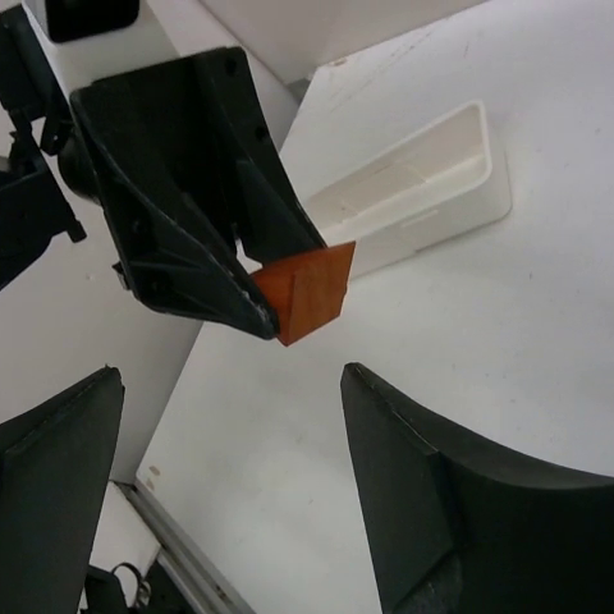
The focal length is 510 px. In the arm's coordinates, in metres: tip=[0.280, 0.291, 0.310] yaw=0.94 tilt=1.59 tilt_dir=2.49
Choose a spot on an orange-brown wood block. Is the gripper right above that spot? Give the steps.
Orange-brown wood block: at (305, 284)
Going straight down, the gripper lands at: (601, 559)
Error right in the picture: about 0.014 m (measured in the arm's xy plane; from this camera angle, the point appears left of the landing spot)
Error up in the picture: about 0.040 m
Picture right, in the arm's axes = (cos(yaw), sin(yaw)) = (cos(0.94), sin(0.94)) = (0.590, 0.808)
Picture up, in the arm's axes = (-sin(yaw), cos(yaw)) = (-0.808, 0.590)
Move = error right * picture right + error up * picture up = 0.014 * (0.590, 0.808) + 0.040 * (-0.808, 0.590) = (-0.024, 0.035) m
Goal = tip + move = (0.280, 0.291) + (-0.024, 0.035) = (0.256, 0.326) m
Length of the move = sqrt((-0.024)^2 + 0.035^2) = 0.042 m
Lined up (within 0.02 m)? 0.042 >= 0.02, so no
